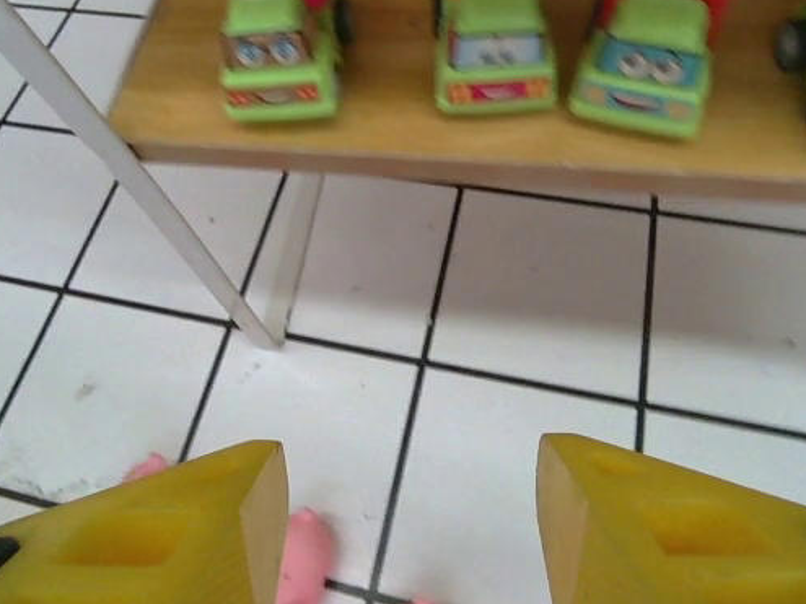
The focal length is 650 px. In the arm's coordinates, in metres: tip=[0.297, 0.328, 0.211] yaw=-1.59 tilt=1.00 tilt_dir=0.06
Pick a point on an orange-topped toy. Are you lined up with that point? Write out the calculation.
Orange-topped toy: at (495, 56)
Spot straight below the gripper: (467, 563)
Gap right in the image: about 0.020 m
Gap up in the image: about 0.096 m
Image right, in the arm's axes = (cos(yaw), sin(yaw)) = (cos(-1.59), sin(-1.59)) = (-0.019, -1.000)
Image up, in the arm's axes = (-sin(yaw), cos(yaw)) = (1.000, -0.019)
Move = gap right * image right + gap up * image up = 0.020 * (-0.019, -1.000) + 0.096 * (1.000, -0.019) = (0.096, -0.022) m
Goal = tip + move = (0.297, 0.328) + (0.096, -0.022) = (0.393, 0.306) m
Length of the move = sqrt(0.096^2 + (-0.022)^2) = 0.098 m
Lined up (within 0.02 m)? 0.098 >= 0.02, so no
